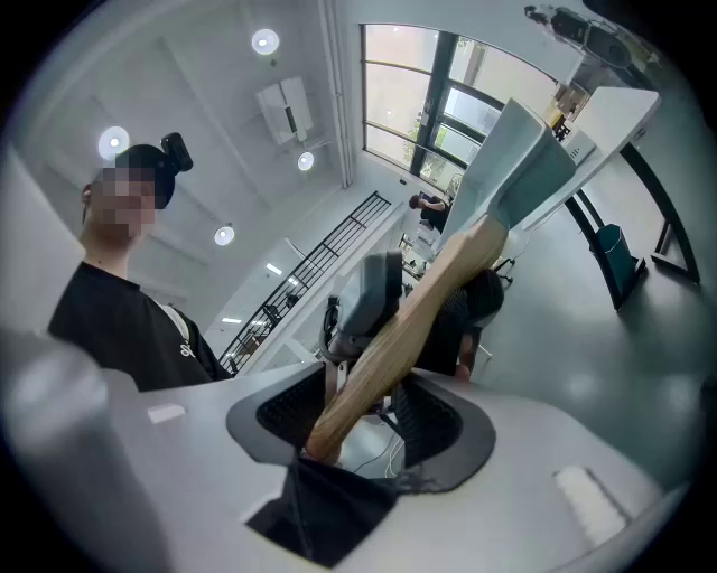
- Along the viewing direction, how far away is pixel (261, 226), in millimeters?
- The camera is 5627mm from pixel (261, 226).
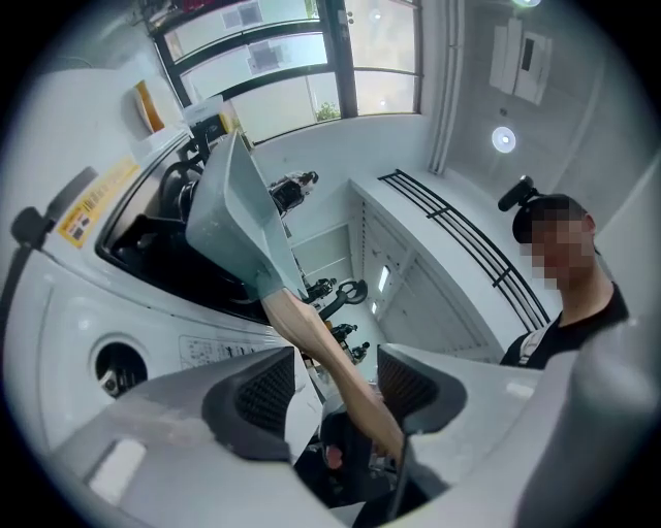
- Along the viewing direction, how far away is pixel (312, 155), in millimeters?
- The camera is 2583mm from pixel (312, 155).
